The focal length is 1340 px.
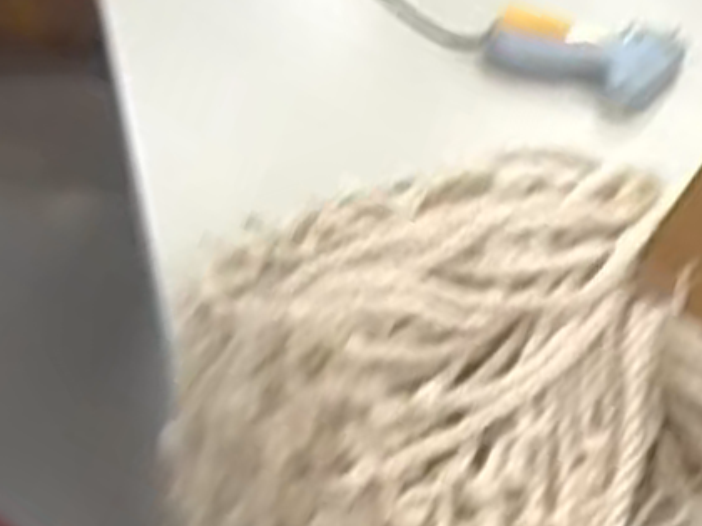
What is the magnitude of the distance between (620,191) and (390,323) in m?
0.114

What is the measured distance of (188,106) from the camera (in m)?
1.726

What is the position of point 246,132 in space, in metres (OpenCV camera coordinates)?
(-0.141, -0.176, 1.799)

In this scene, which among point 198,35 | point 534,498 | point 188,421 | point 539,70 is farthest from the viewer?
point 198,35

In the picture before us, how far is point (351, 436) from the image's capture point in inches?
20.29

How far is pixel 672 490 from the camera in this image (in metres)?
0.562

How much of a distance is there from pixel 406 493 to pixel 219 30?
130.0 centimetres

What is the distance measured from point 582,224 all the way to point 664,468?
0.354 feet

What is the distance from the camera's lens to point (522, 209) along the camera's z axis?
0.536m

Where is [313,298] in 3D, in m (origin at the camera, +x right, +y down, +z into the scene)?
(-0.015, 0.013, 0.519)

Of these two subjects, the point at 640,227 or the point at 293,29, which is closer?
the point at 640,227

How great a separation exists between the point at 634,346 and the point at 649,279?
32 mm

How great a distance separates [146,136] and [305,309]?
127.8 cm

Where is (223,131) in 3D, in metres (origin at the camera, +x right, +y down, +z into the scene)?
(-0.171, -0.177, 1.782)

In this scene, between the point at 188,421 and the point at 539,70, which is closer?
the point at 188,421

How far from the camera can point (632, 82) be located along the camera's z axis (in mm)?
816

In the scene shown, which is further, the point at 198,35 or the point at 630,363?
the point at 198,35

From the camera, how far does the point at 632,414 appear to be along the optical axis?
52.8 cm

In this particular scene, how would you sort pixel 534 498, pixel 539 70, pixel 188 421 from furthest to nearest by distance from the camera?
pixel 539 70
pixel 188 421
pixel 534 498

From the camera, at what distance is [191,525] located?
56.7cm

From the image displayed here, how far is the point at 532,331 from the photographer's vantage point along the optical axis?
21.09 inches

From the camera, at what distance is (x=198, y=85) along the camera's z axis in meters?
1.738

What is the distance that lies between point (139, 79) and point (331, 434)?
124.3cm
